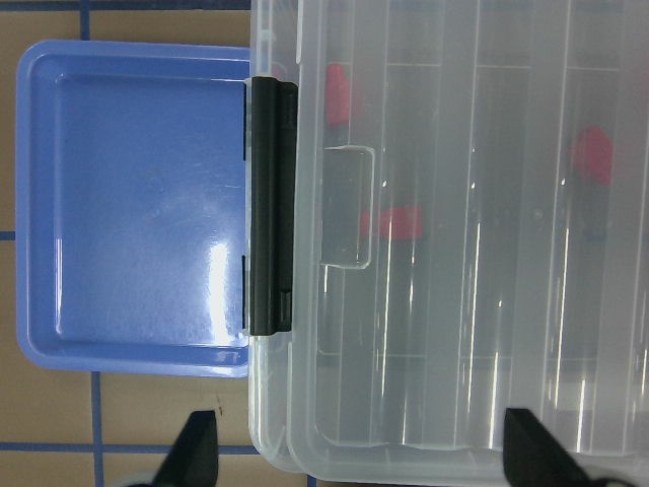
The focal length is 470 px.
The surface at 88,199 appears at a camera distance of 49.8 centimeters.
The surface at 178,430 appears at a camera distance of 51.7 centimeters.
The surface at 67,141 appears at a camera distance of 49.4 centimeters.
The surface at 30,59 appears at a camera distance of 46.4 centimeters.
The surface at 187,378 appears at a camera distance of 51.2 centimeters.
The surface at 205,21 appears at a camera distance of 48.5 centimeters.
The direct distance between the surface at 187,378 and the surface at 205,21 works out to 37.9 centimeters.
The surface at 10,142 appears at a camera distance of 49.5 centimeters.
